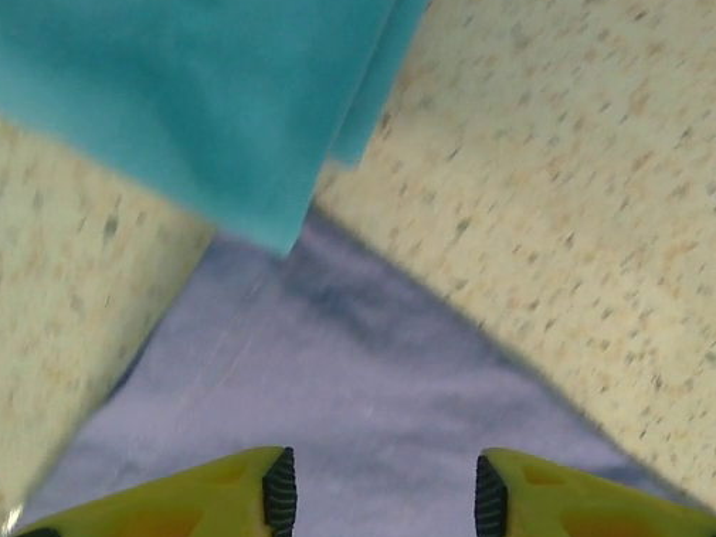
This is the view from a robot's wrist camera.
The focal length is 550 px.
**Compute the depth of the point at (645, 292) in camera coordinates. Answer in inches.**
6.6 in

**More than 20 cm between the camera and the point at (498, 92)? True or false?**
False

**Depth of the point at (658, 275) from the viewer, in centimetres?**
16.7 cm

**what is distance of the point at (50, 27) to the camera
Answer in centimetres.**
12.0 cm

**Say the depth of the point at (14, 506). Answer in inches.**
6.0 in

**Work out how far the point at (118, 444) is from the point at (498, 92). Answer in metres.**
0.144 m

